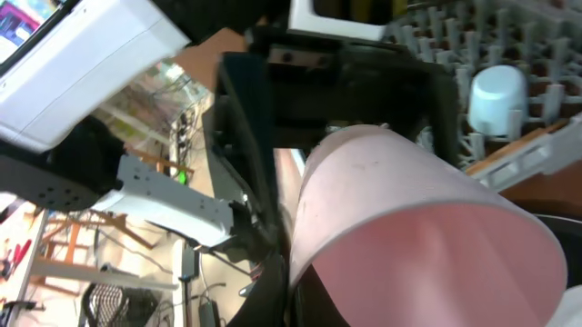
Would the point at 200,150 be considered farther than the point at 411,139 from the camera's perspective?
Yes

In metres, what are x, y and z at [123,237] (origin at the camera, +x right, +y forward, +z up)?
(-1.416, 2.512, -0.642)

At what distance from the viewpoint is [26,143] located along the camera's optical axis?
0.802 feet

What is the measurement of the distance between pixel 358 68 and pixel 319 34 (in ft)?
0.088

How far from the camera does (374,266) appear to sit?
0.399ft

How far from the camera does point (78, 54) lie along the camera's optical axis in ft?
0.650

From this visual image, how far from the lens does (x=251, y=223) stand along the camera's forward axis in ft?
1.714

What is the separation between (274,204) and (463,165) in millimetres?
446

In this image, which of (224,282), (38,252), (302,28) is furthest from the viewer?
(224,282)

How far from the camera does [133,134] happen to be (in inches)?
101.62

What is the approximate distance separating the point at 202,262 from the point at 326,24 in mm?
1996

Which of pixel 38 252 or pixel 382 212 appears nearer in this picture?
pixel 382 212

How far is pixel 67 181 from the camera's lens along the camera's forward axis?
0.900ft

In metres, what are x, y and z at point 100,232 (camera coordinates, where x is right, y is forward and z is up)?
(-1.773, 2.761, -0.655)

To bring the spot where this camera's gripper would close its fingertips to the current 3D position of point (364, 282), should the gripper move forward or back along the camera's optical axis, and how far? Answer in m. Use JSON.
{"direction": "forward", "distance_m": 0.023}

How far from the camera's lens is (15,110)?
220 mm

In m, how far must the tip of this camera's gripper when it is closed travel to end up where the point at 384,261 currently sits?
0.049

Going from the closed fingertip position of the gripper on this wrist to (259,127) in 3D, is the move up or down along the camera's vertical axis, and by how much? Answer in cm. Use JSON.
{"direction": "up", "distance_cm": 5.0}

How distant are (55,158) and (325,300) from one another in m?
0.303

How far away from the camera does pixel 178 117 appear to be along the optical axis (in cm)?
277.3

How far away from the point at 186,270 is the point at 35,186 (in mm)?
1789

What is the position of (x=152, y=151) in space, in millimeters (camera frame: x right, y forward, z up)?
(-1257, 2717, 107)

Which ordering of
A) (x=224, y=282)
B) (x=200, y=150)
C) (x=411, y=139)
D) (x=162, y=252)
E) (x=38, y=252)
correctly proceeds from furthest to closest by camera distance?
1. (x=200, y=150)
2. (x=162, y=252)
3. (x=224, y=282)
4. (x=38, y=252)
5. (x=411, y=139)

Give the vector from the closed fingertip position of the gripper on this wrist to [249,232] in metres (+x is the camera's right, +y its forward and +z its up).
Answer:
(-0.067, 0.416, -0.085)

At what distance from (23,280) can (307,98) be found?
1.533 meters

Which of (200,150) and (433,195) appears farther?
(200,150)

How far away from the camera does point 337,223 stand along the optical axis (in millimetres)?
75
